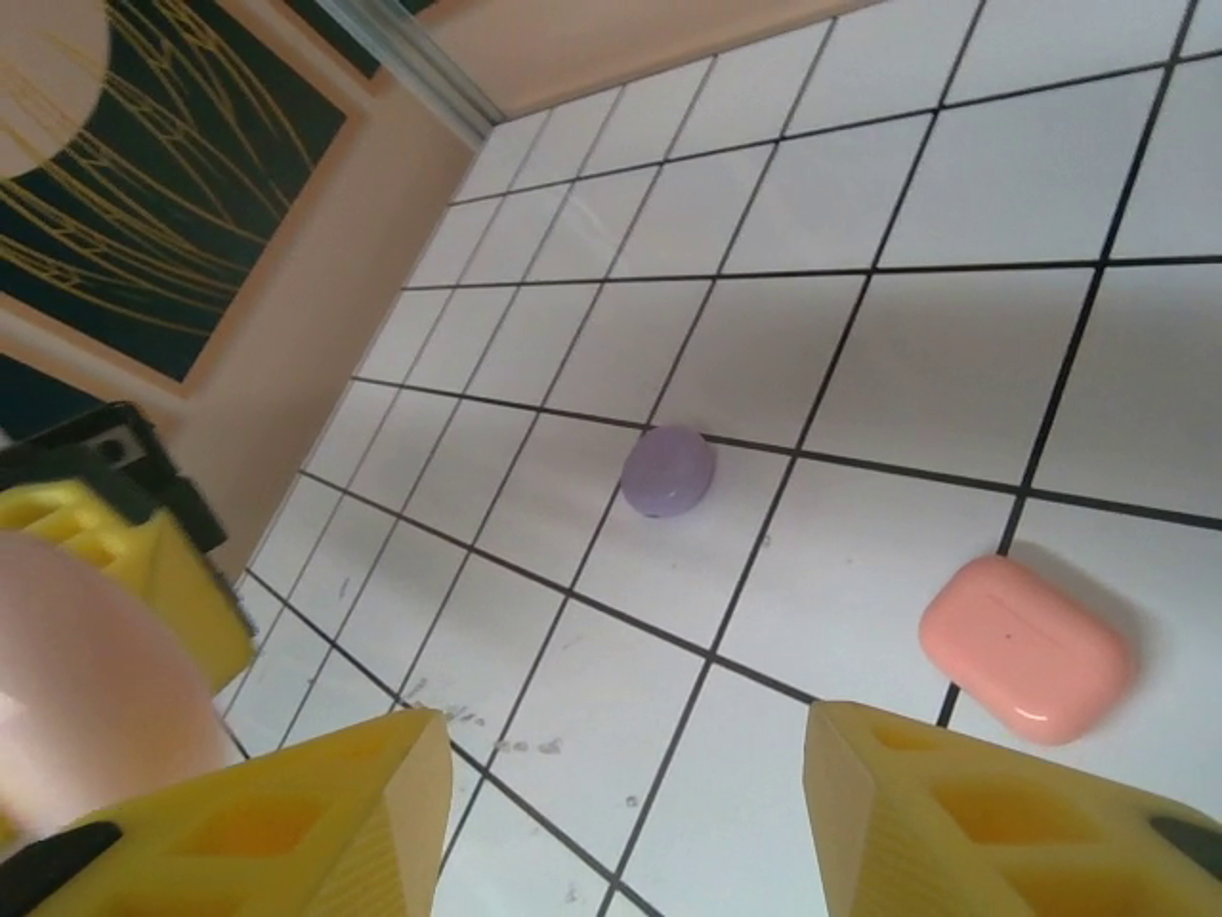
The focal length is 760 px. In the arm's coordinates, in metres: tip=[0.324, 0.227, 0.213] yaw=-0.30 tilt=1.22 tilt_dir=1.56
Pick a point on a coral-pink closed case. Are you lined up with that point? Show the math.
Coral-pink closed case: at (1026, 648)
Spot straight below the gripper: (1046, 914)
Offset right in the image ~ 0.023 m (measured parallel to the ground, though from here the point appears left of the landing spot)
Offset up in the image ~ 0.067 m
Image right, in the arm's axes = (cos(yaw), sin(yaw)) = (cos(-0.30), sin(-0.30)) = (0.955, -0.296)
Image up, in the arm's axes = (-sin(yaw), cos(yaw)) = (0.296, 0.955)
Move = offset right * image right + offset up * image up = 0.023 * (0.955, -0.296) + 0.067 * (0.296, 0.955) = (0.042, 0.057) m
Goal = tip + move = (0.324, 0.227) + (0.042, 0.057) = (0.366, 0.284) m
Distance to move = sqrt(0.042**2 + 0.057**2) = 0.071 m
Lined up (within 0.02 m)? 0.071 >= 0.02, so no
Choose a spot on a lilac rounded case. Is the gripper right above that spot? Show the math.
Lilac rounded case: at (669, 472)
Spot straight below the gripper: (1046, 914)
Offset right in the image ~ -0.103 m
Offset up in the image ~ 0.195 m
Image right, in the arm's axes = (cos(yaw), sin(yaw)) = (cos(-0.30), sin(-0.30)) = (0.955, -0.296)
Image up, in the arm's axes = (-sin(yaw), cos(yaw)) = (0.296, 0.955)
Move = offset right * image right + offset up * image up = -0.103 * (0.955, -0.296) + 0.195 * (0.296, 0.955) = (-0.041, 0.217) m
Goal = tip + move = (0.324, 0.227) + (-0.041, 0.217) = (0.283, 0.444) m
Distance to move = sqrt((-0.041)**2 + 0.217**2) = 0.221 m
Lined up (within 0.02 m)? 0.221 >= 0.02, so no
